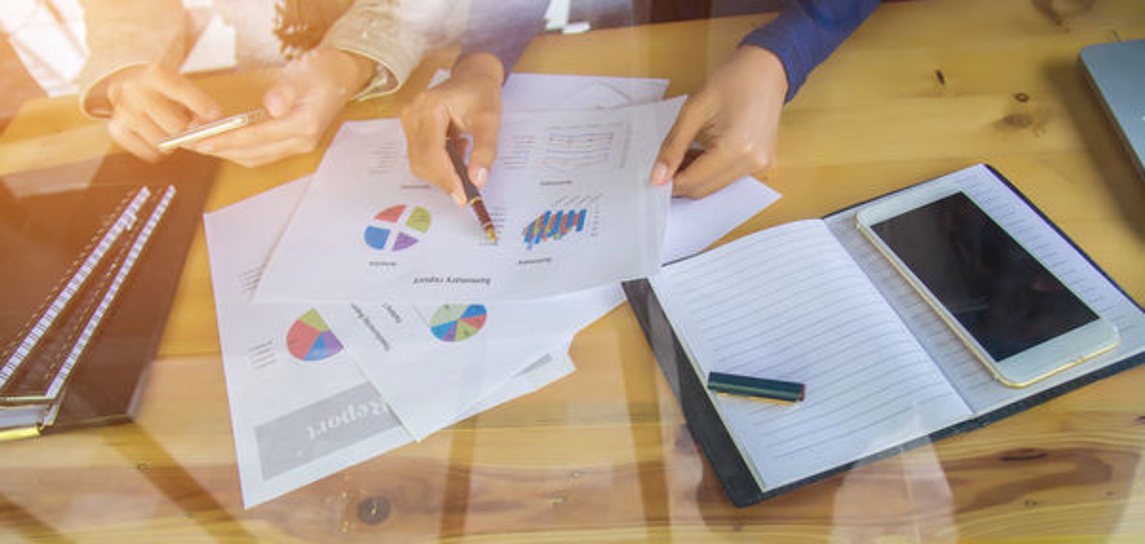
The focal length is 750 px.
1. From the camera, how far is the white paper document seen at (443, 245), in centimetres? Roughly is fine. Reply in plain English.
The white paper document seen at (443, 245) appears at a camera distance of 50 cm.
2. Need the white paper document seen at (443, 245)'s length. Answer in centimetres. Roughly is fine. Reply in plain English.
Taking its longest dimension, the white paper document seen at (443, 245) measures about 27 cm.
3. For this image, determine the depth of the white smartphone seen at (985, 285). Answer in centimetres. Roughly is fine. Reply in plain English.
The distance between the lens and the white smartphone seen at (985, 285) is 41 cm.
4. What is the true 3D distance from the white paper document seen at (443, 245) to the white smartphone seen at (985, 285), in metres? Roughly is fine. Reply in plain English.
The segment joining the white paper document seen at (443, 245) and the white smartphone seen at (985, 285) has a length of 0.32 m.
